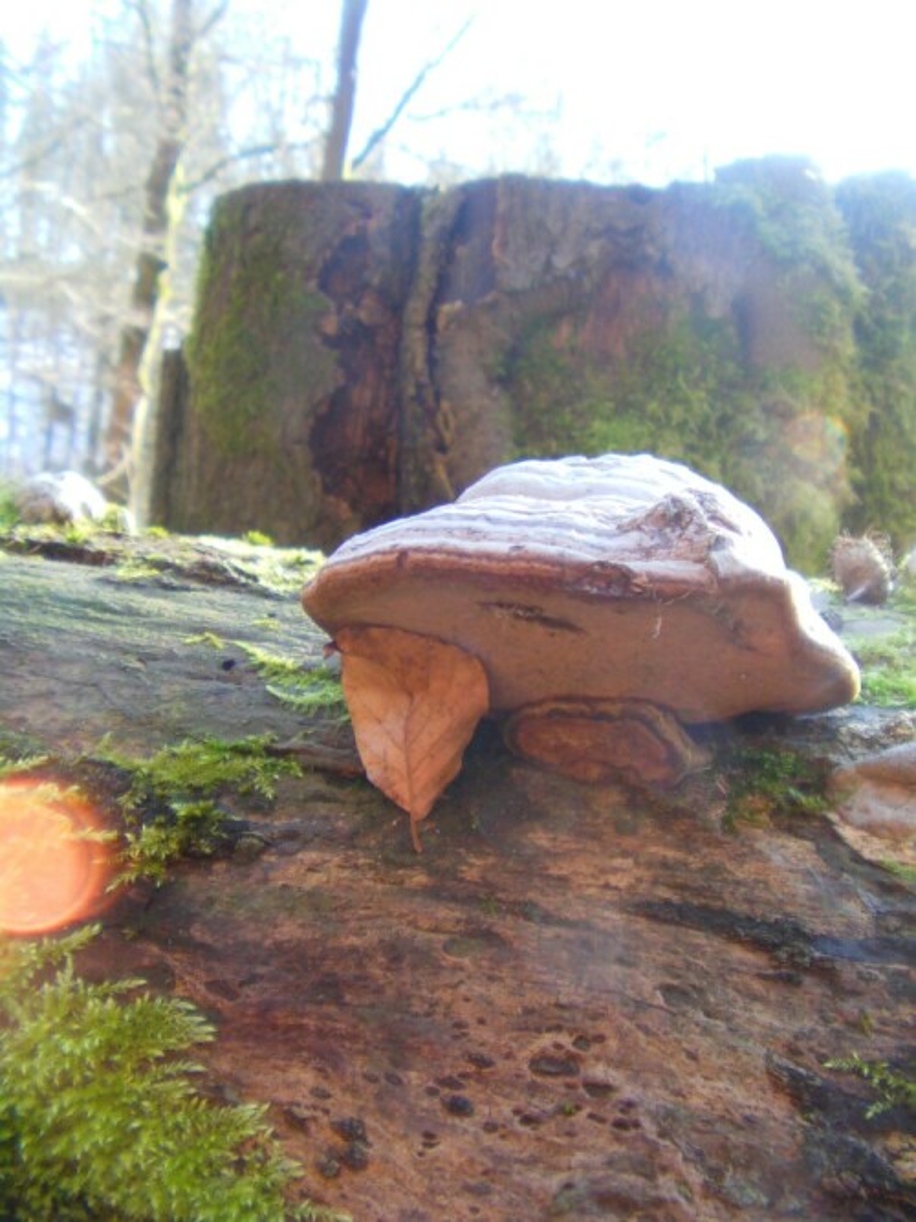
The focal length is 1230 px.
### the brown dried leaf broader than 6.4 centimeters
no

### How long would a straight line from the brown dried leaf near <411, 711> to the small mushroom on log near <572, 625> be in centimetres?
6.0 centimeters

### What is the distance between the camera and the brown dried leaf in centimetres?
37.0 centimeters

